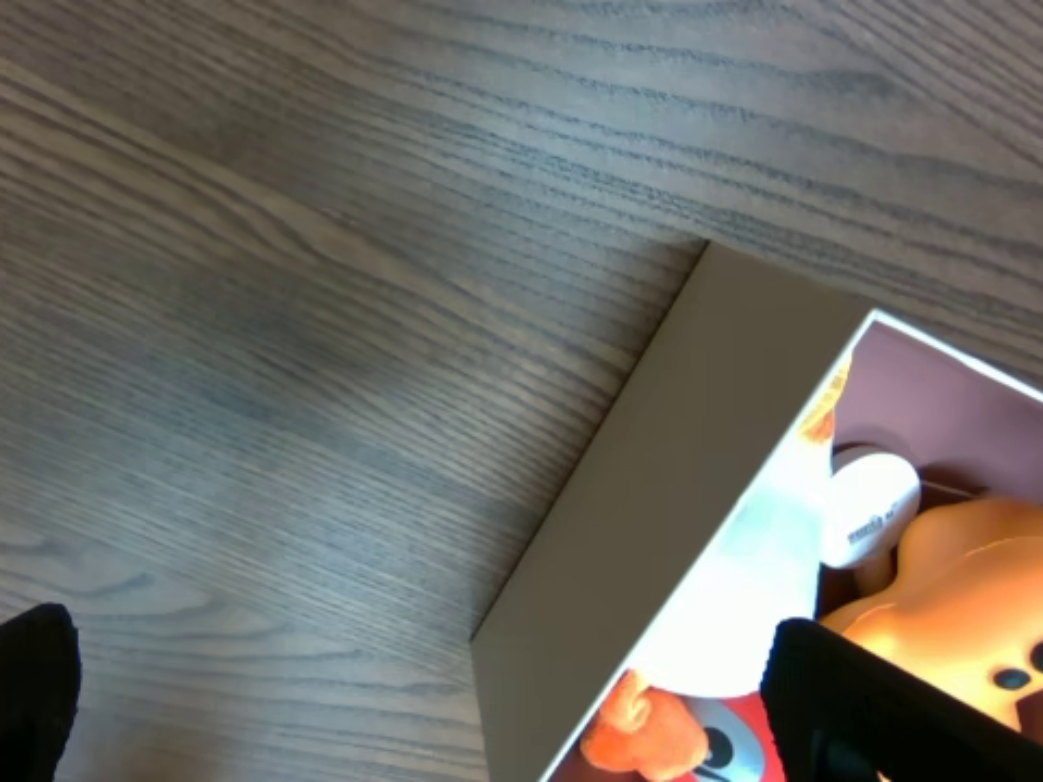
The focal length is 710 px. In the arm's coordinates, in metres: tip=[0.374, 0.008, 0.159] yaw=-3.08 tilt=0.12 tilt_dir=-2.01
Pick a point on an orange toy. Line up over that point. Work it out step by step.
Orange toy: pixel (991, 617)
Going straight down, the gripper lands at: (398, 326)
Offset right in the image ~ 0.194 m
Offset up in the image ~ -0.084 m
Image right, in the arm's axes = (cos(yaw), sin(yaw)) = (cos(-3.08), sin(-3.08)) = (-0.998, -0.062)
Image up, in the arm's axes = (-sin(yaw), cos(yaw)) = (0.062, -0.998)
Move = offset right * image right + offset up * image up = 0.194 * (-0.998, -0.062) + (-0.084) * (0.062, -0.998) = (-0.199, 0.072) m
Goal = tip + move = (0.374, 0.008) + (-0.199, 0.072) = (0.175, 0.080) m
Length of the move = sqrt((-0.199)**2 + 0.072**2) = 0.212 m
Lined up before the move (within 0.02 m)? 0.212 >= 0.02, so no
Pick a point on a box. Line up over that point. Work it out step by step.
Box: pixel (759, 333)
Going straight down, the gripper lands at: (398, 326)
Offset right in the image ~ 0.099 m
Offset up in the image ~ 0.013 m
Image right, in the arm's axes = (cos(yaw), sin(yaw)) = (cos(-3.08), sin(-3.08)) = (-0.998, -0.062)
Image up, in the arm's axes = (-sin(yaw), cos(yaw)) = (0.062, -0.998)
Move = offset right * image right + offset up * image up = 0.099 * (-0.998, -0.062) + 0.013 * (0.062, -0.998) = (-0.098, -0.019) m
Goal = tip + move = (0.374, 0.008) + (-0.098, -0.019) = (0.276, -0.011) m
Length of the move = sqrt((-0.098)**2 + (-0.019)**2) = 0.100 m
Lined up before the move (within 0.02 m)? 0.100 >= 0.02, so no
